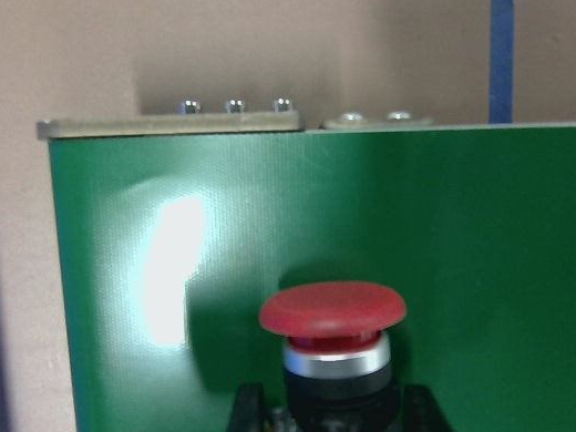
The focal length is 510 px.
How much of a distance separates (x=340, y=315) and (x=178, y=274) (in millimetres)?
57

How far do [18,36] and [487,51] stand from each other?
0.199 metres

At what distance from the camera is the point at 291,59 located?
21.9cm

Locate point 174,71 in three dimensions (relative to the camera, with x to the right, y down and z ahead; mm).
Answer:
(-48, -61, 221)

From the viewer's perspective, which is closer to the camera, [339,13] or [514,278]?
[514,278]

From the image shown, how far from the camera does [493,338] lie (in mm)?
168

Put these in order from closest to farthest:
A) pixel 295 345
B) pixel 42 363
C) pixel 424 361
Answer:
pixel 295 345 < pixel 424 361 < pixel 42 363

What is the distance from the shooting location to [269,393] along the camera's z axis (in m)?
0.171

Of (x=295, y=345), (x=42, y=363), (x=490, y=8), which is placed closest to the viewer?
(x=295, y=345)

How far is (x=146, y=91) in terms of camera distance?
0.222 m

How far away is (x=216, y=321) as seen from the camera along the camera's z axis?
0.558 ft

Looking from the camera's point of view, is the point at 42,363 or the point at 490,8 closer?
the point at 490,8

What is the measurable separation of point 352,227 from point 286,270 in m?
0.026

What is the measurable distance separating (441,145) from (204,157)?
7.5 centimetres

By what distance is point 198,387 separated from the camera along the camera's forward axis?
0.566 ft

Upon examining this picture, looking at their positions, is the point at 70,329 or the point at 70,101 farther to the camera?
the point at 70,101

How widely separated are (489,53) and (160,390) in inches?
7.34

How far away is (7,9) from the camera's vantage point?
21.9 centimetres

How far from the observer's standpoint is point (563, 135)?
0.159 m

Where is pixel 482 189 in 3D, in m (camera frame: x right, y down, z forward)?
(0.062, -0.008, 0.162)

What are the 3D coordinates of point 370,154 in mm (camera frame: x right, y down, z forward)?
(26, -19, 162)

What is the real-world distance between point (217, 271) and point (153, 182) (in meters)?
0.035

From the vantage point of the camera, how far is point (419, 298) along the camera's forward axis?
0.549 ft
